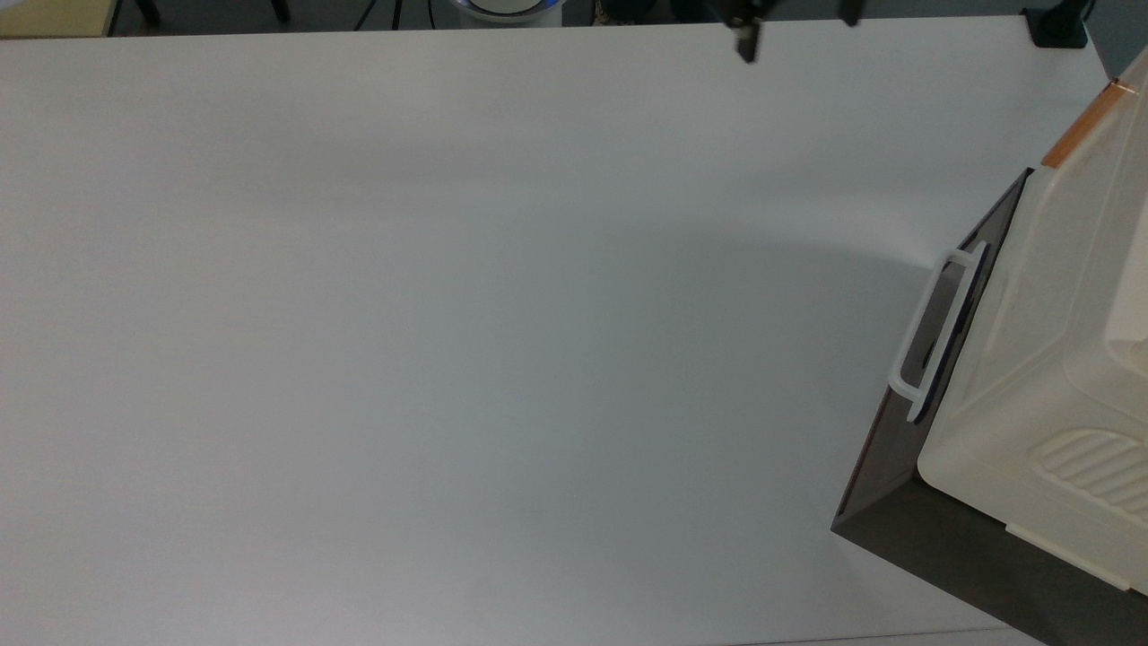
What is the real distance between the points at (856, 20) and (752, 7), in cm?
10.5
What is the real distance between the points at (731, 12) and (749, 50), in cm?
5.2
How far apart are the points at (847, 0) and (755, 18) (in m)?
0.10
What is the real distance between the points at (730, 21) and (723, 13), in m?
0.01
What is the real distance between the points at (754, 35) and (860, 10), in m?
0.10
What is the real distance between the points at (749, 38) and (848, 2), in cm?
9.3
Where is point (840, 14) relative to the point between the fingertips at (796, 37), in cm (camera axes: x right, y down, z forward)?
3.8, -2.1, 0.6
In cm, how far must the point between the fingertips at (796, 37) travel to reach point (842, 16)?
4.3
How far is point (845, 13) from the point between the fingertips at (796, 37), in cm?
4.4
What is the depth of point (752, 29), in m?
0.61
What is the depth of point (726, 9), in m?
0.59
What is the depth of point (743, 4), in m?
0.58
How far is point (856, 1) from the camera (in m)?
0.63
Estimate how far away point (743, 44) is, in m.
0.62
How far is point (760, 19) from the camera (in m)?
0.59
